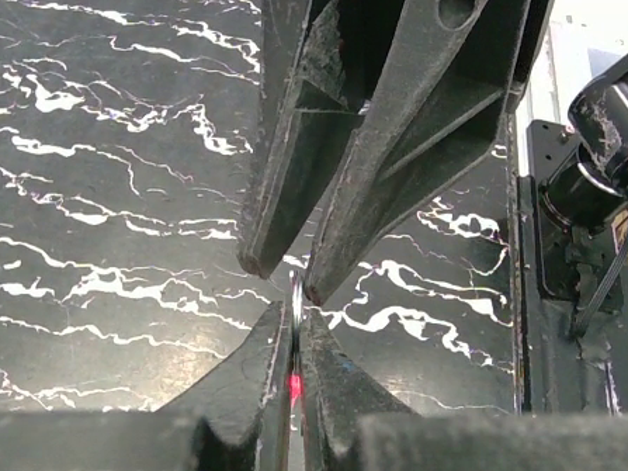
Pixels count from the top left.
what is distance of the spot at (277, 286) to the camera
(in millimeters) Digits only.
415
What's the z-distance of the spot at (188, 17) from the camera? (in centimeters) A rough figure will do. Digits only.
56
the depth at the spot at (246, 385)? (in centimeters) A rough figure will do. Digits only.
9
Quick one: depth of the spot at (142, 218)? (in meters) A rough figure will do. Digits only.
0.43
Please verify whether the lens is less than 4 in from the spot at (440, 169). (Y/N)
N.
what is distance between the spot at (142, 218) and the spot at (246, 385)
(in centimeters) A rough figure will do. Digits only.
36
